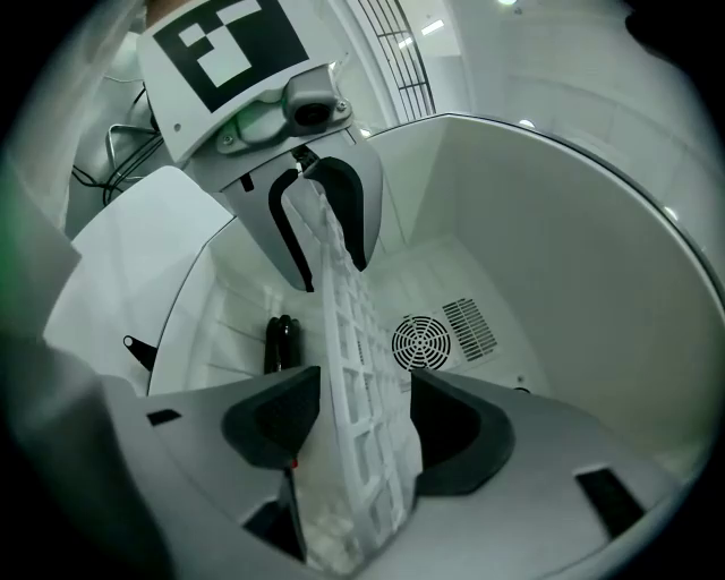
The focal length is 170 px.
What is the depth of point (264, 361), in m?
0.245
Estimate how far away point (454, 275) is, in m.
0.261
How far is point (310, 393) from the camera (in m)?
0.081
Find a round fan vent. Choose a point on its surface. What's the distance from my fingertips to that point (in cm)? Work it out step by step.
Where the fingertips would meet: pixel (351, 368), depth: about 10.7 cm
Round fan vent: pixel (421, 341), depth: about 22.0 cm
Forward = object depth - fingertip depth = 22.0 - 10.7 = 11.3 cm
Right of the fingertips: about 8.9 cm
Down from the fingertips: about 1.9 cm
Distance = sqrt(forward^2 + right^2 + down^2) = sqrt(11.3^2 + 8.9^2 + 1.9^2) = 14.5 cm
